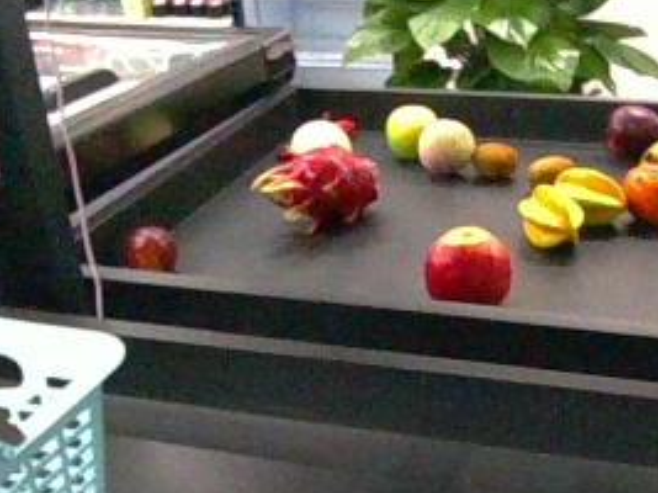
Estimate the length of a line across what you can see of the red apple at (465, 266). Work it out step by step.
Real size ~ 9.4 cm
Edge pixels: (425, 266), (511, 266)
Size in the image = 511 - 425 = 86 px
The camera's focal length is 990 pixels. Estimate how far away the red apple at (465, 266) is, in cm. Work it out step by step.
Distance = focal length * real size / size in the image = 990 * 9.4 / 86 = 108.2 cm
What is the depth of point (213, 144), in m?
1.41
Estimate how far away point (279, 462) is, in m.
0.83
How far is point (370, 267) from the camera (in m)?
1.19
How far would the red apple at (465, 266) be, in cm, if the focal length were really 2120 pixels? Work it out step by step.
Distance = focal length * real size / size in the image = 2120 * 9.4 / 86 = 231.7 cm
